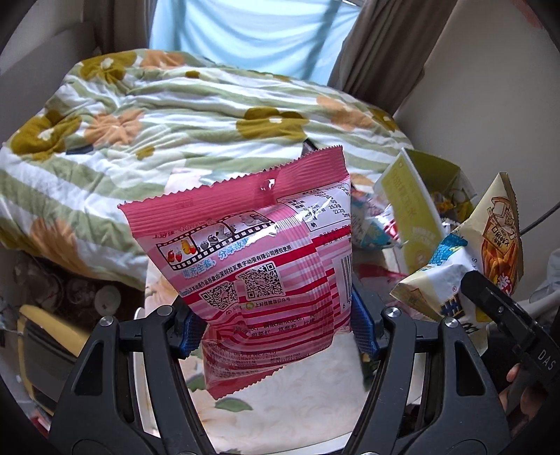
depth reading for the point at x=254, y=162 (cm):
63
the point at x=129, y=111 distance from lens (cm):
64
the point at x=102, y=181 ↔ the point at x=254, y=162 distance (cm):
48
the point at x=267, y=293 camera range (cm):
8
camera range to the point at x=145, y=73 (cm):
70
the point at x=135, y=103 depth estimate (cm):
66
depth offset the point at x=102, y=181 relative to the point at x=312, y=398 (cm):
27
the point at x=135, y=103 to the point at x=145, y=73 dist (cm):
21
